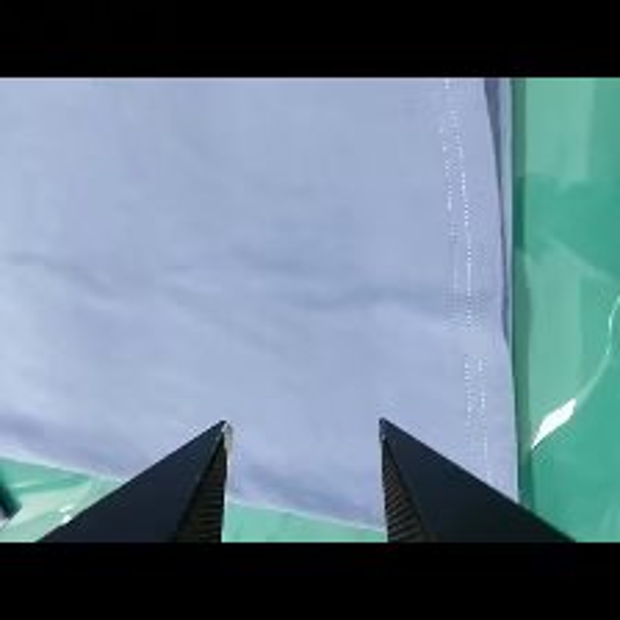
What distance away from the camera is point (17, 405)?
1.400ft

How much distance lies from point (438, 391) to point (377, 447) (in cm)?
4.5

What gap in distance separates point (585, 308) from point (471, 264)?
47 mm

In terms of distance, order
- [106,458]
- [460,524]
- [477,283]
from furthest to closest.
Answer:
1. [106,458]
2. [477,283]
3. [460,524]

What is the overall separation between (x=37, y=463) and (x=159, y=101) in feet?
0.869

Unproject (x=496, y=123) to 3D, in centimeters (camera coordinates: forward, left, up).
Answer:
(24.3, -8.7, 8.5)

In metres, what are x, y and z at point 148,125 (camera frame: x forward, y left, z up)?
(0.310, 0.059, 0.107)

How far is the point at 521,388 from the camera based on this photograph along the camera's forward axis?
27.5 cm

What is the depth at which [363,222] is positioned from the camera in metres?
0.279

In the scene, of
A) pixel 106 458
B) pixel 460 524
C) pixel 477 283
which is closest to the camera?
pixel 460 524

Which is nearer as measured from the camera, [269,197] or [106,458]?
[269,197]

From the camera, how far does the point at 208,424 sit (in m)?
0.360

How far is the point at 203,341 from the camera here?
341 millimetres

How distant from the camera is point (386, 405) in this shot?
0.307 metres

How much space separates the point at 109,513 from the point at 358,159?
0.203 m

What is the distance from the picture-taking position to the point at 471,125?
0.247 meters

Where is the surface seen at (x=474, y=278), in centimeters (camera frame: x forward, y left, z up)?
(26.7, -8.6, 2.8)

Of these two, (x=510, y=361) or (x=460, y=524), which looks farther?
(x=510, y=361)

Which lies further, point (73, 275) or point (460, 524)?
point (73, 275)

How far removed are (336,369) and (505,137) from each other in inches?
5.04

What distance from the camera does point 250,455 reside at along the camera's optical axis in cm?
35.5

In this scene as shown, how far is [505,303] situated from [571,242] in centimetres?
3.5

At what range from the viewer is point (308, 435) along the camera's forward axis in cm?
33.3
